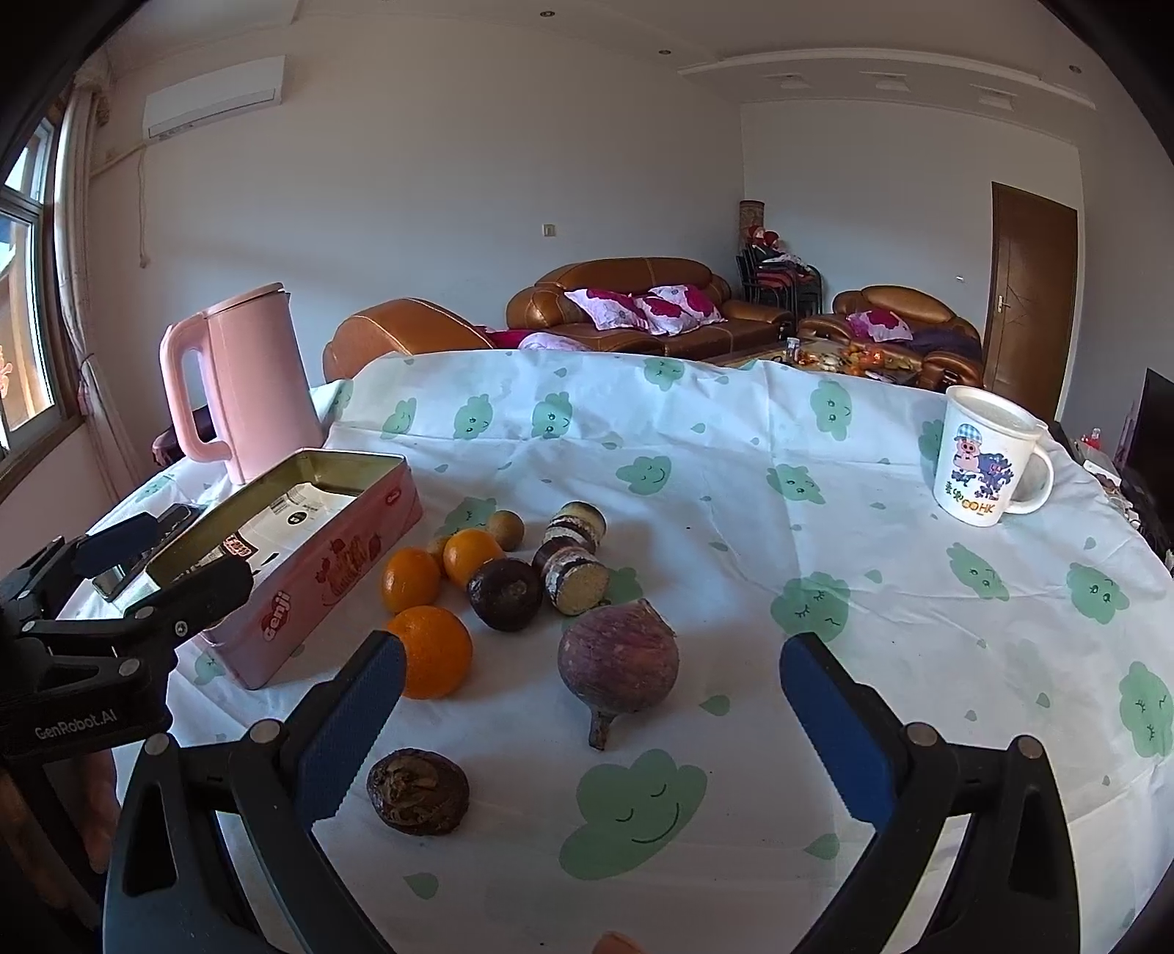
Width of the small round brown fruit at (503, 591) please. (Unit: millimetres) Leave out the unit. 38
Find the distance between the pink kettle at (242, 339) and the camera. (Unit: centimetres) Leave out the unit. 34.7
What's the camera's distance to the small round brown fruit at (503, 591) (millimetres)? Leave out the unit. 225
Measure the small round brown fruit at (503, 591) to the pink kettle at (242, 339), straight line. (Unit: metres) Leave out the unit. 0.413
